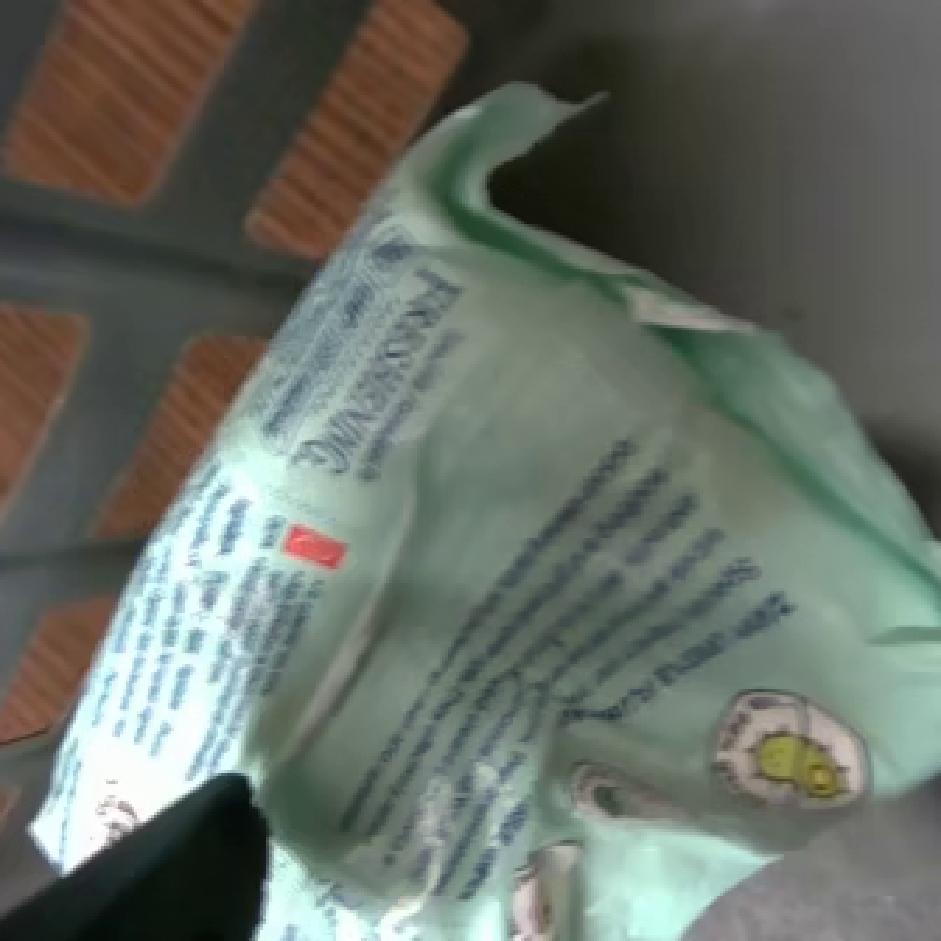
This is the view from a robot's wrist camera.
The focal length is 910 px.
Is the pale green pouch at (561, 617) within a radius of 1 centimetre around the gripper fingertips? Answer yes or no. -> no
